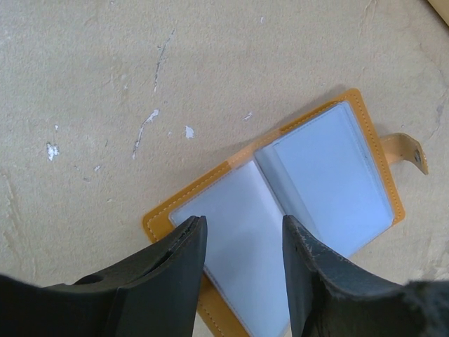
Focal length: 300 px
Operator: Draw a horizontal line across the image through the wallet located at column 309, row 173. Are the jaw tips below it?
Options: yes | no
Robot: yes
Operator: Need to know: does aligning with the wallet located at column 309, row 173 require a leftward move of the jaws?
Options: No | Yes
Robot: No
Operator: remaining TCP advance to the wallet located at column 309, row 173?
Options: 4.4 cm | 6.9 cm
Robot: 4.4 cm
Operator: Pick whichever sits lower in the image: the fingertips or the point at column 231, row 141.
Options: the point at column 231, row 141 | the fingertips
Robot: the fingertips
